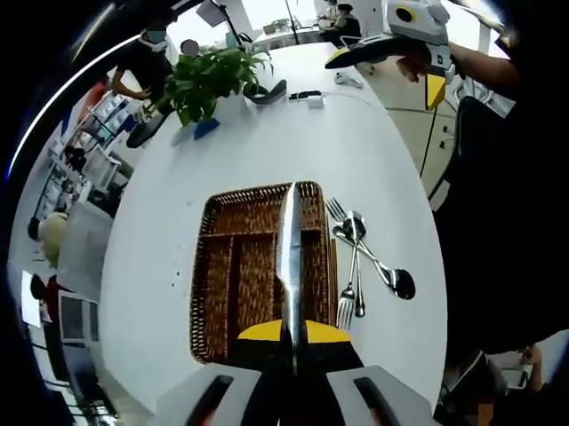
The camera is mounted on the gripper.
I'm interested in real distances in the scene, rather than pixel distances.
A straight line from the spot at 260,254 to the spot at 229,328 would be 0.155 m long.
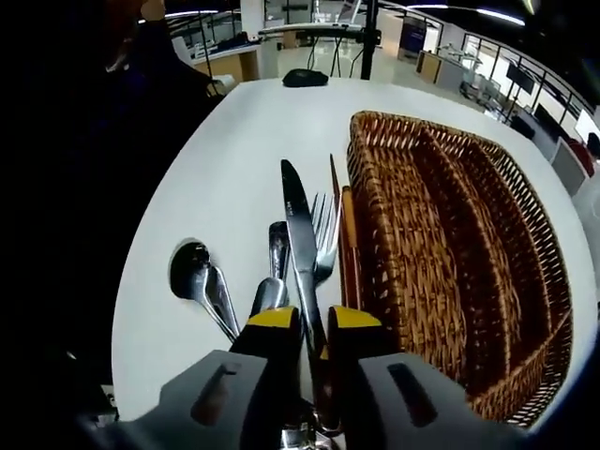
A straight line from the spot at 466,157 to the spot at 190,143 would be 0.399 m long.
